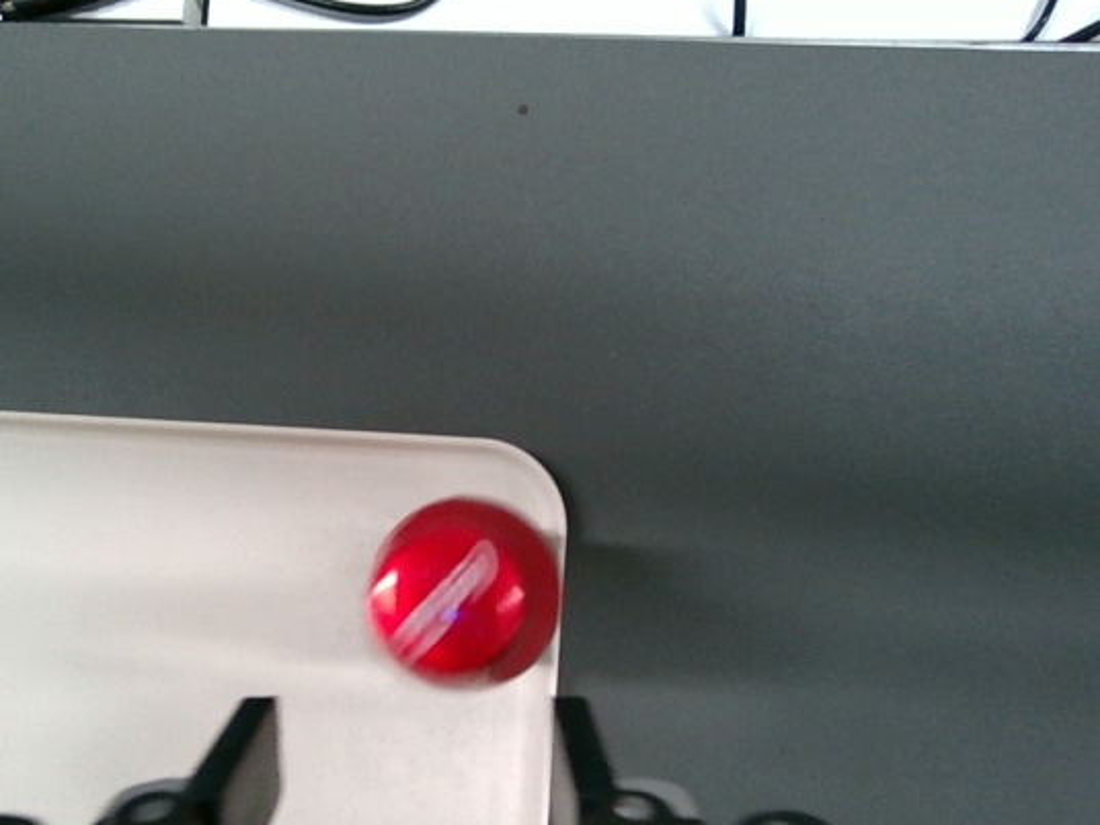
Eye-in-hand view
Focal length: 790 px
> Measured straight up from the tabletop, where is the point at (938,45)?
roughly 0.0 cm
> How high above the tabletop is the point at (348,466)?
roughly 0.0 cm
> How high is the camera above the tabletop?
roughly 32.8 cm
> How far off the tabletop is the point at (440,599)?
roughly 9.5 cm
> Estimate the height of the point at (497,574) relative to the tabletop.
roughly 9.3 cm
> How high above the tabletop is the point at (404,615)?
roughly 9.3 cm
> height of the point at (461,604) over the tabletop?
roughly 9.5 cm
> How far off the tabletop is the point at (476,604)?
roughly 9.5 cm
